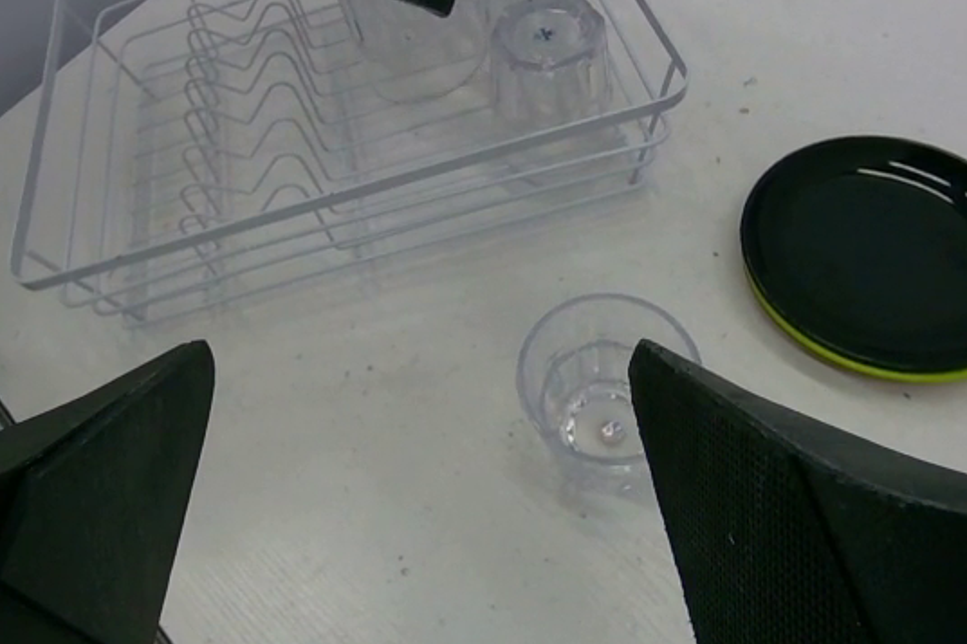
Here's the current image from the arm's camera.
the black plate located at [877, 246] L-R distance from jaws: Right 25.7 cm
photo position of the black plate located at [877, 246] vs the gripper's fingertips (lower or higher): Higher
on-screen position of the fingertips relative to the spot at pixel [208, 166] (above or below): Below
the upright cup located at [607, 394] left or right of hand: Right
